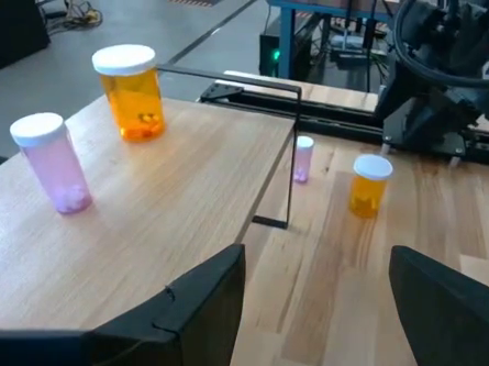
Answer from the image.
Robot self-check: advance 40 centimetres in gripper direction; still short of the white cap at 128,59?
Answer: no
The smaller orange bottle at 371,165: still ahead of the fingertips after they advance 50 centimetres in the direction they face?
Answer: no
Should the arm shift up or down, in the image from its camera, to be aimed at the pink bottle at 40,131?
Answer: up
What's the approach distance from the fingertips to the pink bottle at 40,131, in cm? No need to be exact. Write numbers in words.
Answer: ten centimetres
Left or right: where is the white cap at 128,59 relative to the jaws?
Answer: left
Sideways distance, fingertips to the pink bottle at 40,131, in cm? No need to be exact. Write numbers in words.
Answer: fifteen centimetres to the left
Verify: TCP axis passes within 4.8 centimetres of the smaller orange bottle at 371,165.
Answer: no
